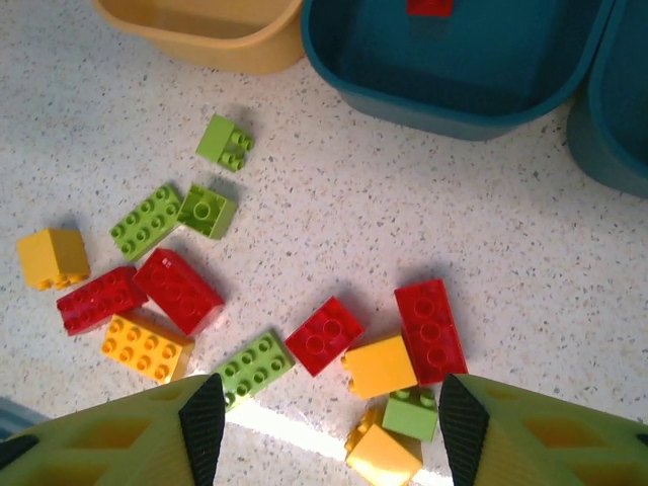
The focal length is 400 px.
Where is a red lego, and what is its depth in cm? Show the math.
Pixel: (430, 336)
Edge pixels: (404, 339), (454, 325)
Apparent size = √((454 − 404)² + (339 − 325)²) = 52 px
True size ≈ 3.3 cm
Distance = focal length × true size / apparent size = 400 × 3.3 / 52 = 25.4 cm
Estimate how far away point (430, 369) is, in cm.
25.2
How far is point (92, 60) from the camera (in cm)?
34.3
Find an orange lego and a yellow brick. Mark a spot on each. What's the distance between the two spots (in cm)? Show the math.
Orange lego: pixel (381, 369), depth ≈ 24.9 cm
Yellow brick: pixel (145, 346), depth ≈ 29.2 cm
Difference in the image plane ≈ 16.8 cm
Depth difference = 29.2 − 24.9 = 4.3 cm
Total distance = √(difference in the image plane² + depth difference²) = √(16.8² + 4.3²) = 17.3 cm
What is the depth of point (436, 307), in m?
0.253
